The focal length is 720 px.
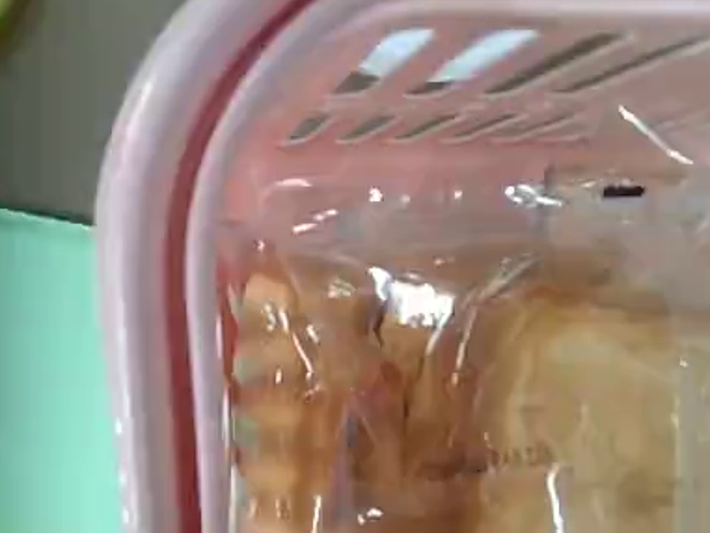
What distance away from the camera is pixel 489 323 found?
0.24 meters

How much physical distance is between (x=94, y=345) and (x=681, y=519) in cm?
39.2

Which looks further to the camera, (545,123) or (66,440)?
(66,440)

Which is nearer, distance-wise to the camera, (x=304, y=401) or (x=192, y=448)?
(x=192, y=448)

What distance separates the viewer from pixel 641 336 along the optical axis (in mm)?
232

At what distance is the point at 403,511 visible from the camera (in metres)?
0.23

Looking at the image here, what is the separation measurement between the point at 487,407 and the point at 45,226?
384 millimetres

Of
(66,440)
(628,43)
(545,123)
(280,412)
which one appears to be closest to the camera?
(628,43)

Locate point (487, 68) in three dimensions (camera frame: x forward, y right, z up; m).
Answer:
(0.130, 0.022, 0.034)

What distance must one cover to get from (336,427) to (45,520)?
0.39 meters

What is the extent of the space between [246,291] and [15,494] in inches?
15.80

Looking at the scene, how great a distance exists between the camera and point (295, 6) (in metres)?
0.09

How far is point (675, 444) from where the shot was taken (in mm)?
235

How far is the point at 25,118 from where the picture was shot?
0.51m

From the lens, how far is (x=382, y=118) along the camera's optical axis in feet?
0.60

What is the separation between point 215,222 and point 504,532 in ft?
0.58

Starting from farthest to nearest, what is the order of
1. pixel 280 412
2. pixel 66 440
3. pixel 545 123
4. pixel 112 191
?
pixel 66 440 > pixel 280 412 > pixel 545 123 > pixel 112 191

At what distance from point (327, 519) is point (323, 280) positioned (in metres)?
0.08

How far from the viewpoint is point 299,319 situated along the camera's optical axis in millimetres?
231

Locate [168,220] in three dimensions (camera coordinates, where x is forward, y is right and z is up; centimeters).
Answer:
(8.7, -2.3, 0.6)

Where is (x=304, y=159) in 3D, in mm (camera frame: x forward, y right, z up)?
(219, -15, 32)

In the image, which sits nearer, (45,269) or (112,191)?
(112,191)

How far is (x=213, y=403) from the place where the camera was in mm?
93
